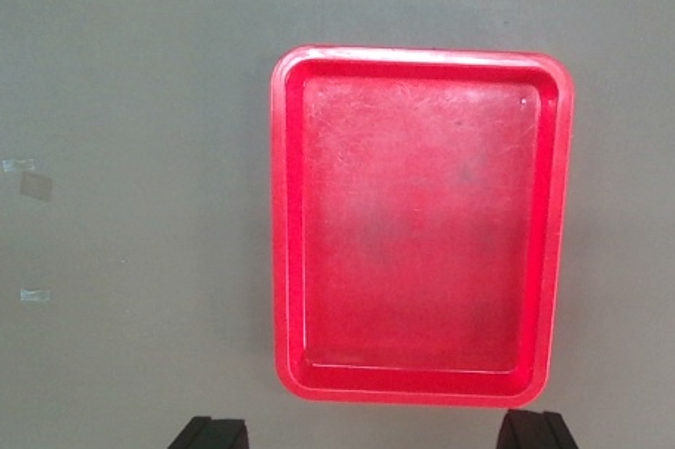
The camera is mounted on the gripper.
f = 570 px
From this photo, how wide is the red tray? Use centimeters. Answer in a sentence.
That'd be about 26.4 centimetres.
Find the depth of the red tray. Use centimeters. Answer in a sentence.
It's about 53.9 centimetres away.
